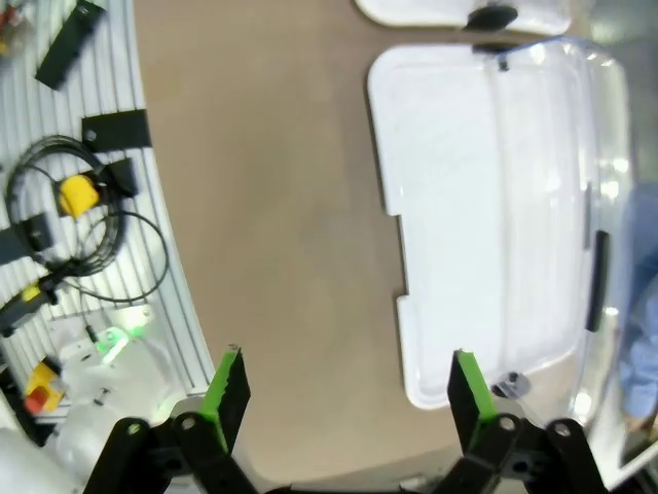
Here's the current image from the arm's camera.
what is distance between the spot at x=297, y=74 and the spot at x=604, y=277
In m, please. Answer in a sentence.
A string stretched from the spot at x=297, y=74 to the spot at x=604, y=277 would measure 0.357m.
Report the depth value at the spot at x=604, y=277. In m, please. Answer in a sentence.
Seen from the camera, the spot at x=604, y=277 lies at a depth of 0.253m.
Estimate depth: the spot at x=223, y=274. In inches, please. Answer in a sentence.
Measured from the camera, the spot at x=223, y=274 is 16.3in away.
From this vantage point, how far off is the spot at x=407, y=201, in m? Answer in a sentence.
From the lens, the spot at x=407, y=201 is about 0.416m away.
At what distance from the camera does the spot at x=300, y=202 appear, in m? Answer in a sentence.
Relative to the camera, the spot at x=300, y=202 sits at a depth of 0.406m.
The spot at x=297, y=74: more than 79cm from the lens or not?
no
